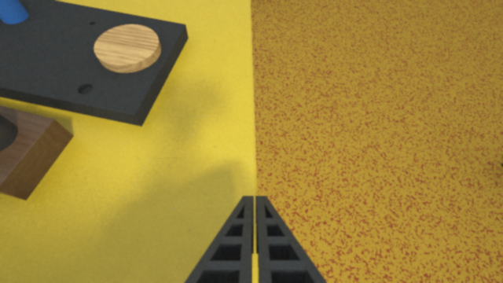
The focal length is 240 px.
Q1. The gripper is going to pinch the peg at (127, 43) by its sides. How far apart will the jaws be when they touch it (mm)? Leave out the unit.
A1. 53

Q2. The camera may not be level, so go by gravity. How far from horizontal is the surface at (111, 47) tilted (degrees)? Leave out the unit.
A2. 0

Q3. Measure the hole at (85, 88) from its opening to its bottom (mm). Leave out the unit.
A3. 4

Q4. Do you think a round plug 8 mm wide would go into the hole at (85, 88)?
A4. yep

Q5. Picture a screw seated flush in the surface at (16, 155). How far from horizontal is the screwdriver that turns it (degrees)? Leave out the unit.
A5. 90

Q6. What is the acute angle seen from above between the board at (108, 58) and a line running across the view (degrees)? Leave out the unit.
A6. 12

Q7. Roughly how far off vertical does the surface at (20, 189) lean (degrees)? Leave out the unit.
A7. 0

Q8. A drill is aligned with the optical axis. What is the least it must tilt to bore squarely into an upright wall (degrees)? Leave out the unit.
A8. 60

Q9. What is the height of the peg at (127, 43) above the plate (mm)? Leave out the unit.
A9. 8

